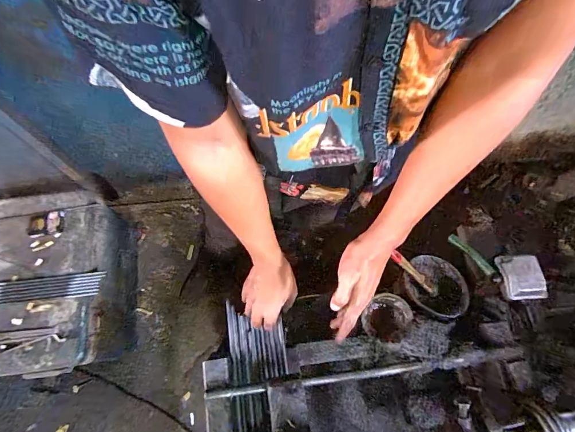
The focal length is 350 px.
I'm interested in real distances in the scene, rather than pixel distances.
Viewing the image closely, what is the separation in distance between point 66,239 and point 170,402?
2.055 feet

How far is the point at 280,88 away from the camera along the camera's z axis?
0.286 meters

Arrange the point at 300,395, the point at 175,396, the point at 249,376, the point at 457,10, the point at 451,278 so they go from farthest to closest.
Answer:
the point at 175,396 → the point at 451,278 → the point at 249,376 → the point at 300,395 → the point at 457,10

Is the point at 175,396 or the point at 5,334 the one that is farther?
the point at 175,396

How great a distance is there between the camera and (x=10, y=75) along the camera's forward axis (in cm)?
66.6

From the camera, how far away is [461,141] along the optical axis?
36.5 cm

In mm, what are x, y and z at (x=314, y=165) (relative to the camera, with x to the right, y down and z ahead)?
(32, -61, 421)

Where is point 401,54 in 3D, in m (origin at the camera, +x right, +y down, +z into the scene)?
(0.089, -0.127, 0.276)

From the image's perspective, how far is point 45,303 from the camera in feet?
3.018

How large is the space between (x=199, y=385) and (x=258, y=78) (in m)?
1.162

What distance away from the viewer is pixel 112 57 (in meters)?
0.255

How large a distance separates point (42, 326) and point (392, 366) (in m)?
0.883

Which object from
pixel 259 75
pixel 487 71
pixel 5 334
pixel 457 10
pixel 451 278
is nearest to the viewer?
pixel 457 10

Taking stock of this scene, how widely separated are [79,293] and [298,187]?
73.5 centimetres

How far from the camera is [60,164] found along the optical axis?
3.206 feet

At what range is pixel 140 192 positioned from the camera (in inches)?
49.63

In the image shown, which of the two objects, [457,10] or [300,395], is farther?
[300,395]

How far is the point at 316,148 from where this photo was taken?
15.67 inches

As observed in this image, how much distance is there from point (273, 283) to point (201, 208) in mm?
923

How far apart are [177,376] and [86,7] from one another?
1.201 metres

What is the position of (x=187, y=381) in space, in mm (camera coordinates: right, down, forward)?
(-342, 567, 1170)

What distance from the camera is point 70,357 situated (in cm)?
85.9

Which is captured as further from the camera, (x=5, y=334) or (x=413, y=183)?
(x=5, y=334)
